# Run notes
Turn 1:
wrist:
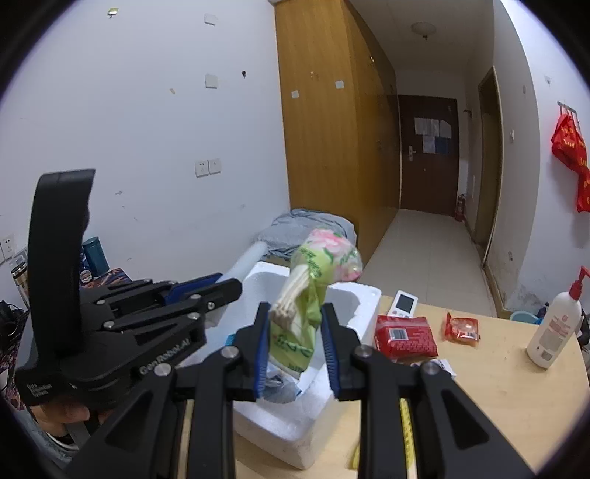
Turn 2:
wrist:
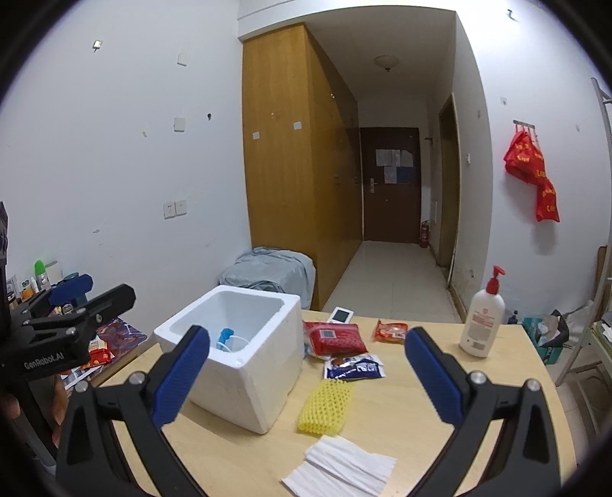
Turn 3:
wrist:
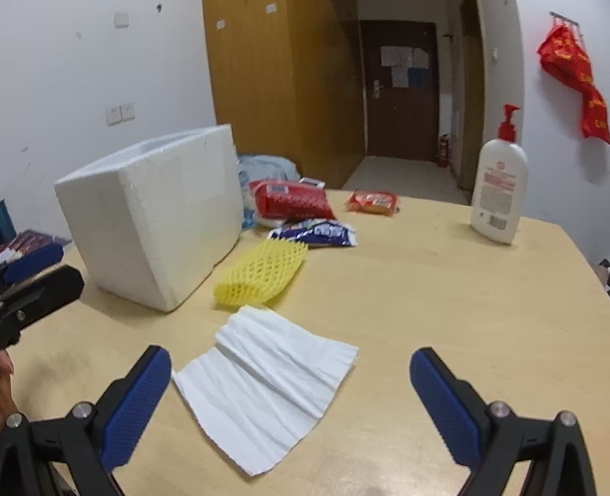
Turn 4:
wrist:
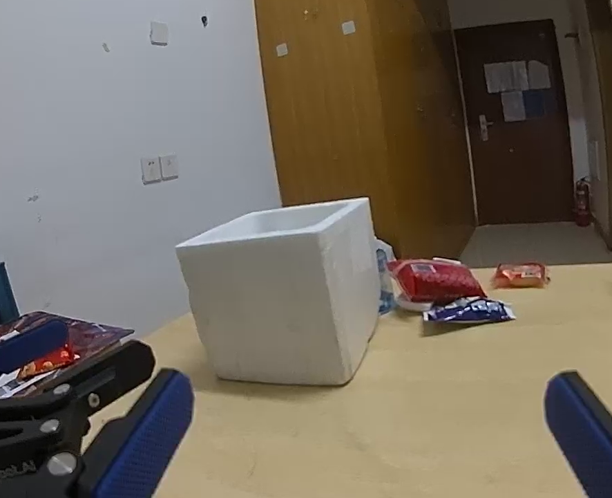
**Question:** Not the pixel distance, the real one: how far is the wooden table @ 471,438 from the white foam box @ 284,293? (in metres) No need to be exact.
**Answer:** 0.2 meters

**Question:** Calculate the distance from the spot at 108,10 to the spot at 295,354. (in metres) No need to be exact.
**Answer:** 1.4 meters

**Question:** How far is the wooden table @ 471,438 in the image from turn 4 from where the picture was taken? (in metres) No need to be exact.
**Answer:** 0.3 meters

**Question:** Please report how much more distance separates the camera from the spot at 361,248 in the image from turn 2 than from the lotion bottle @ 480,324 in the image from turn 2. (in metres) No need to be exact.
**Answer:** 3.4 meters

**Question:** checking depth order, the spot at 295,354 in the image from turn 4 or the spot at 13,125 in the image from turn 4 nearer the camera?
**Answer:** the spot at 295,354 in the image from turn 4

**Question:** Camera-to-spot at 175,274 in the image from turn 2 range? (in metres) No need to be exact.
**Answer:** 1.2 meters

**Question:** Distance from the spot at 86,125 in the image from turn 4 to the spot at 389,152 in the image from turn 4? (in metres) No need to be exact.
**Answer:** 1.3 meters

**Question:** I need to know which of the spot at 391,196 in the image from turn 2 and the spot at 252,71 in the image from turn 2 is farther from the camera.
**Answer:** the spot at 391,196 in the image from turn 2

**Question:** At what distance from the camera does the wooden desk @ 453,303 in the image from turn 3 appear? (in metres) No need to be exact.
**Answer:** 0.3 meters

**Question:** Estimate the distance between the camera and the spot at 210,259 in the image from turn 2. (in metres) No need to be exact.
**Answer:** 1.5 meters

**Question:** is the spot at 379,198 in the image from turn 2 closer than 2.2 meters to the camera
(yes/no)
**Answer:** no

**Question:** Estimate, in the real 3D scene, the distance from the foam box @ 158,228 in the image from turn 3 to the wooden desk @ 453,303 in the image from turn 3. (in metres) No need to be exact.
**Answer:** 0.3 meters

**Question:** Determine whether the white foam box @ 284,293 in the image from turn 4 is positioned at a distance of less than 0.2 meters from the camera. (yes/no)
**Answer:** no

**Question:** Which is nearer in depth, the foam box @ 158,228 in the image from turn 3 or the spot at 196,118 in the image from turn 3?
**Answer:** the foam box @ 158,228 in the image from turn 3

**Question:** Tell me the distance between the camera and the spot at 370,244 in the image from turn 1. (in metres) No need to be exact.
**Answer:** 2.1 meters

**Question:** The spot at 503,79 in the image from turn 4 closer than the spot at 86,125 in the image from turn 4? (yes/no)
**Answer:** no

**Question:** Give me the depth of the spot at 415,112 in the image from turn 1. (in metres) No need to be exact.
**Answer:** 2.9 meters

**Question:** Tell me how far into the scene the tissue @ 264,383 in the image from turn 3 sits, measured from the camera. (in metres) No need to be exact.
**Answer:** 0.2 meters

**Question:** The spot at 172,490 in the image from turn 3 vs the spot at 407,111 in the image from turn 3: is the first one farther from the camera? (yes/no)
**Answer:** no

